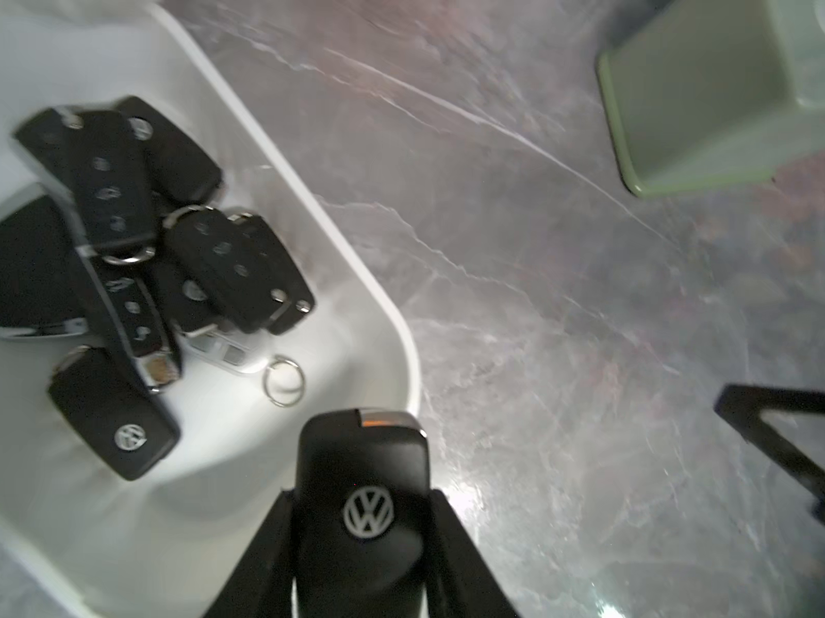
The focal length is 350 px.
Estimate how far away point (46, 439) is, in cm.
16.3
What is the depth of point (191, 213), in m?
0.168
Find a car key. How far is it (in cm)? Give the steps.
Pixel: (122, 421)
Endpoints: (63, 362), (160, 459)
Apparent span = √((160 − 63)² + (459 − 362)²) = 137 px
True span ≈ 6.4 cm
Depth = focal length × true span / apparent span = 350 × 6.4 / 137 = 16.4 cm
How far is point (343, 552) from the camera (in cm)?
7.5
